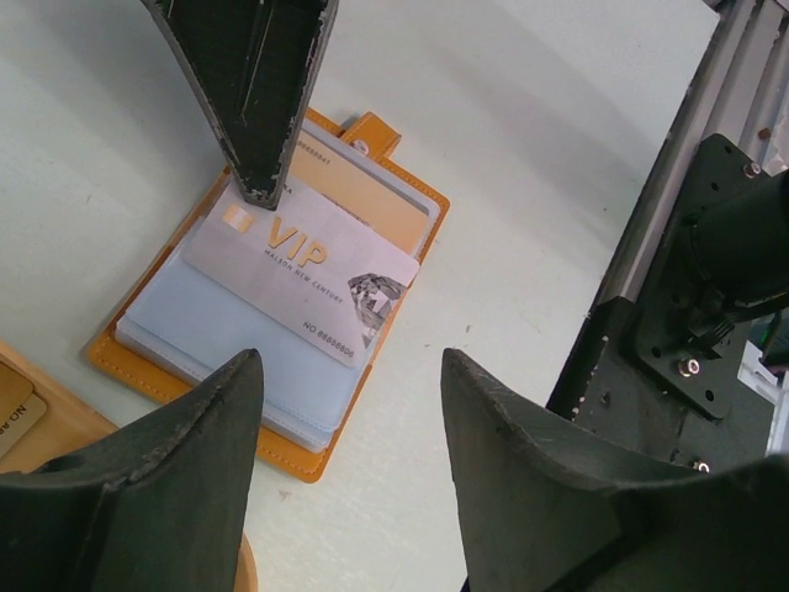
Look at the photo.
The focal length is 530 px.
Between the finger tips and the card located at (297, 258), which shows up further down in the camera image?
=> the finger tips
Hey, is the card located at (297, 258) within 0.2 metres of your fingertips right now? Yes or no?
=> yes
